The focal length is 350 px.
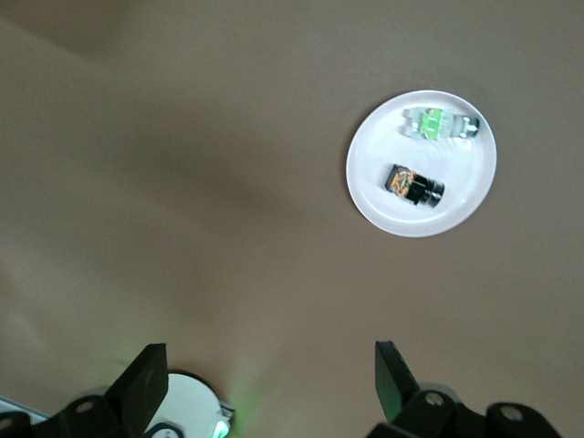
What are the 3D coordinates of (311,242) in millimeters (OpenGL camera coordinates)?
(25, -31, -499)

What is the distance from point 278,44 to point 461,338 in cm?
48.7

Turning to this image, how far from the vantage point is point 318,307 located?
53.0 centimetres

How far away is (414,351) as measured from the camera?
0.544 metres

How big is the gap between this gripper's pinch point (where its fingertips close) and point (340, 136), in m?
0.339

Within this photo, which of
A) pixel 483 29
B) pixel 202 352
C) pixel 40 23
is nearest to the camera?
pixel 483 29

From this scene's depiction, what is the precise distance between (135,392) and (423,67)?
1.440 ft

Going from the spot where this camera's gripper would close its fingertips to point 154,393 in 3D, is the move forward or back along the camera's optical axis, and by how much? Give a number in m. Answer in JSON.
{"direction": "back", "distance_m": 0.028}

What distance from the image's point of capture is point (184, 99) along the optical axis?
448mm

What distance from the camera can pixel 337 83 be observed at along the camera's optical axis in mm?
431

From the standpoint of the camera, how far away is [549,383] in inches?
21.51

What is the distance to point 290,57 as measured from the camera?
425 millimetres

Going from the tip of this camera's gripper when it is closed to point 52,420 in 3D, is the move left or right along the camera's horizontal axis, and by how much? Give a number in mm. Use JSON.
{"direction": "left", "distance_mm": 61}

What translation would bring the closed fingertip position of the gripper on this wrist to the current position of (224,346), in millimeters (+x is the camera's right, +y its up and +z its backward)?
(-102, -142, -401)

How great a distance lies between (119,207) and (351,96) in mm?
354

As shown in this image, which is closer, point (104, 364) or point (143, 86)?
point (143, 86)

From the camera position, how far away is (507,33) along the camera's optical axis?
40.2 cm

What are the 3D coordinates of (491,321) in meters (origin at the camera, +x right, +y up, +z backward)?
(0.293, -0.150, -0.519)

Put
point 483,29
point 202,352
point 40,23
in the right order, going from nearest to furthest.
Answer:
point 483,29, point 40,23, point 202,352

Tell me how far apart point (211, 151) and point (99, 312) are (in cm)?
32.5

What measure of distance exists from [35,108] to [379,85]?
0.448 meters

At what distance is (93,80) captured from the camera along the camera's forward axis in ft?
1.469

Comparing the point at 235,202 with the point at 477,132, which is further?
the point at 235,202

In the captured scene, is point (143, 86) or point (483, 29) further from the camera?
point (143, 86)

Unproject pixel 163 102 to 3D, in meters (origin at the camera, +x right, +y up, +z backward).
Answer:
(-0.167, 0.151, -0.451)

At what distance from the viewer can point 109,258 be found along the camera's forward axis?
0.527 metres

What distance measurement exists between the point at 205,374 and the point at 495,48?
622mm
